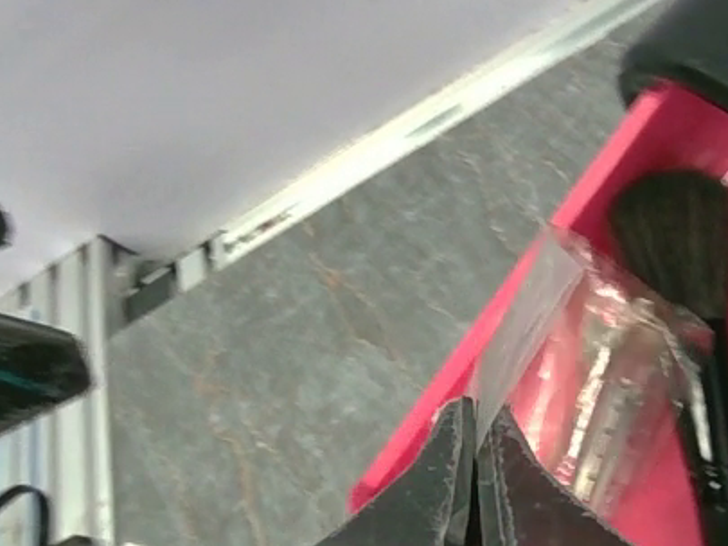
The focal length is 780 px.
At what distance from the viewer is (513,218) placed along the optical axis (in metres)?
0.391

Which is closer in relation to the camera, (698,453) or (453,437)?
(453,437)

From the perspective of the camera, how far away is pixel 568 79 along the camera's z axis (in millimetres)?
410

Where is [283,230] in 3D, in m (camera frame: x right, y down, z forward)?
(-0.046, -0.024, 0.483)

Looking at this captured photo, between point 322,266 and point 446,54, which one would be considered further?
point 446,54

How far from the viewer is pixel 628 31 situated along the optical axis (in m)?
0.402

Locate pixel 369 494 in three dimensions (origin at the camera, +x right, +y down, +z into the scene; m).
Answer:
(0.002, 0.063, 0.218)

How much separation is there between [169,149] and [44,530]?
0.797 ft

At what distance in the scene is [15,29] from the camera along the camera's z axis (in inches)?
17.71

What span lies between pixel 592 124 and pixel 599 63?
0.125ft

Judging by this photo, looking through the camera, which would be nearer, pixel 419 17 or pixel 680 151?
pixel 680 151

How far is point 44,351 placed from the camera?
161 millimetres

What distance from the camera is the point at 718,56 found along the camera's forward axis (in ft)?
0.498

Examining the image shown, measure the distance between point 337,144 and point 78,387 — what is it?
1.243 ft

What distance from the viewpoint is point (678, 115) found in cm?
18.0

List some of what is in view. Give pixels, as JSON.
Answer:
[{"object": "clear plastic bag", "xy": [590, 367]}]

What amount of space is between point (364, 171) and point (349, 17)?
0.090m

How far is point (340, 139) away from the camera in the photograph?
1.737 ft
